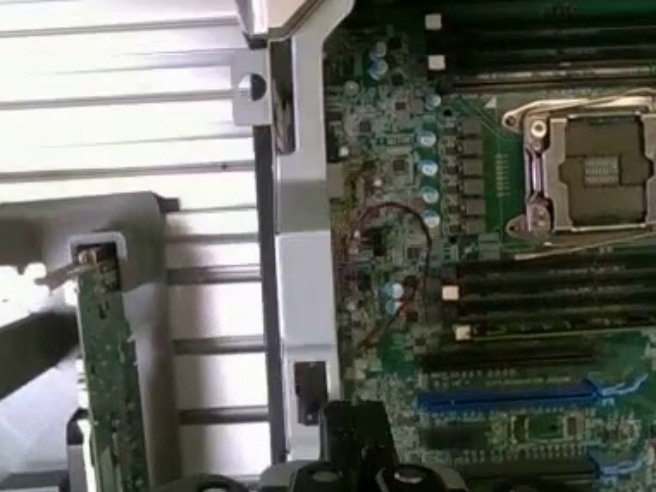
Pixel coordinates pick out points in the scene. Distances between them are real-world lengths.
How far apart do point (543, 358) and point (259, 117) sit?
218mm

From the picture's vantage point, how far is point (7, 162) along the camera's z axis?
36.5cm

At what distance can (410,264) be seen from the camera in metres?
0.357

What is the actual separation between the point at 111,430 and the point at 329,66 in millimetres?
210

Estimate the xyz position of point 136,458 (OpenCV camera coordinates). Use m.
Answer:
(-0.098, 0.109, 0.346)

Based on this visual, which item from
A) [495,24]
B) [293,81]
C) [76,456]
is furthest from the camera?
[495,24]

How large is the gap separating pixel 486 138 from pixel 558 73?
5.0cm

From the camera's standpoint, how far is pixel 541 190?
1.157ft

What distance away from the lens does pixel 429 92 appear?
352mm

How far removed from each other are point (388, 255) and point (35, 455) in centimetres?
22.1

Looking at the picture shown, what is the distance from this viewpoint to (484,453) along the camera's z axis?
1.200 ft

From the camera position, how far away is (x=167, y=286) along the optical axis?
1.217ft

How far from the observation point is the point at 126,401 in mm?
336

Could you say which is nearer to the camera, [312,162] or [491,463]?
[312,162]

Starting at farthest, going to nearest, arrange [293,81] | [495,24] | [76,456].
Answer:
[495,24]
[76,456]
[293,81]

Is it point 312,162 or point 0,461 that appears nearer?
point 312,162

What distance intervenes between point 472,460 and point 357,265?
12.1 centimetres

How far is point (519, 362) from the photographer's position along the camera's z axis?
359mm

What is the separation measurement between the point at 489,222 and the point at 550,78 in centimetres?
8.1

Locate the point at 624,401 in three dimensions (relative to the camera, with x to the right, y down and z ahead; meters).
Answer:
(0.157, 0.083, 0.366)

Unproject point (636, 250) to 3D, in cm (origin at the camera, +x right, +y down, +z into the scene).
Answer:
(16.1, 0.2, 35.9)

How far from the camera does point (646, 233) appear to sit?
357 mm
